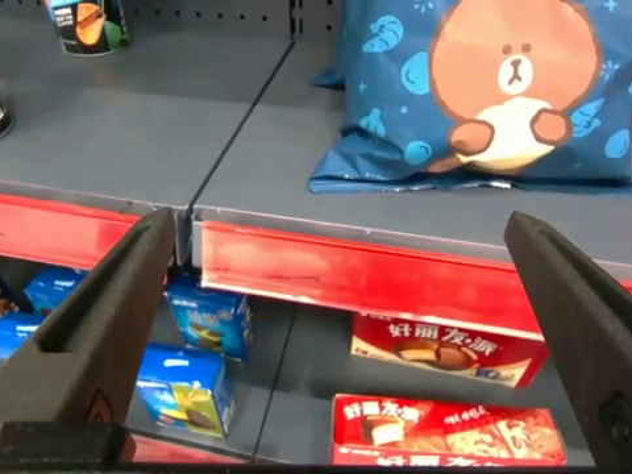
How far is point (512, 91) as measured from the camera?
24.2cm

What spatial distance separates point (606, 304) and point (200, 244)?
218 millimetres

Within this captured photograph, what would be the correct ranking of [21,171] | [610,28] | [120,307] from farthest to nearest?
[21,171], [610,28], [120,307]

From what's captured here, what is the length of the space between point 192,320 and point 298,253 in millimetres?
387

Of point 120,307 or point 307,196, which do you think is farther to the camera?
point 307,196

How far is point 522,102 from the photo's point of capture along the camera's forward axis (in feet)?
0.799

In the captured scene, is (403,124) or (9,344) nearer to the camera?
(403,124)

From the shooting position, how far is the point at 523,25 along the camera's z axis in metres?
0.227

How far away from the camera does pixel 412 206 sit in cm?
27.4

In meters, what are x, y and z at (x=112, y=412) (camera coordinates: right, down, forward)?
(-0.039, 0.034, 0.081)

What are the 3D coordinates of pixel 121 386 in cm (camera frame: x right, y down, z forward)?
(-3.9, 3.0, 8.6)

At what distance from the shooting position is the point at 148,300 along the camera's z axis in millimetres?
101

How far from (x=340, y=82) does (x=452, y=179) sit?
14.6 cm

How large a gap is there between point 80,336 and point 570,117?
264mm

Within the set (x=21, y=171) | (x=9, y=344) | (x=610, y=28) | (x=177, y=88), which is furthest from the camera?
(x=9, y=344)

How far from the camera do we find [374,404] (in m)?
0.498

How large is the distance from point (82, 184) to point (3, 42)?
297 mm

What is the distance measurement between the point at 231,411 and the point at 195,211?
396 mm

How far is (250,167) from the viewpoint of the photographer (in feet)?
0.980

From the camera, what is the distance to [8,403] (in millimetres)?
64

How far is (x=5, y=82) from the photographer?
38.5 cm

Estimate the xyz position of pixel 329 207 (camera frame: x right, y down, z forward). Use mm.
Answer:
(9, -19, 273)

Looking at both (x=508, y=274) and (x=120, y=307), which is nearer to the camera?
(x=120, y=307)
